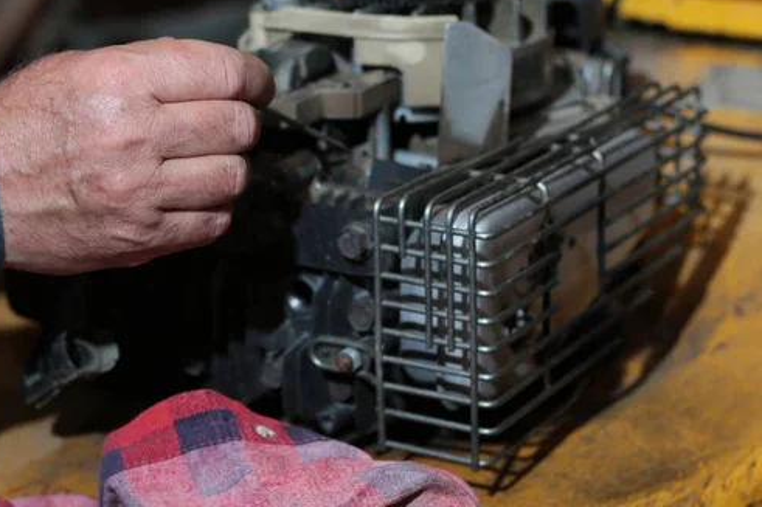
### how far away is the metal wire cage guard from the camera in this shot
approx. 32.0 inches

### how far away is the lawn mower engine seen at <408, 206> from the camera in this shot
approx. 32.4 inches

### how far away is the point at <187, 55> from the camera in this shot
approx. 31.5 inches

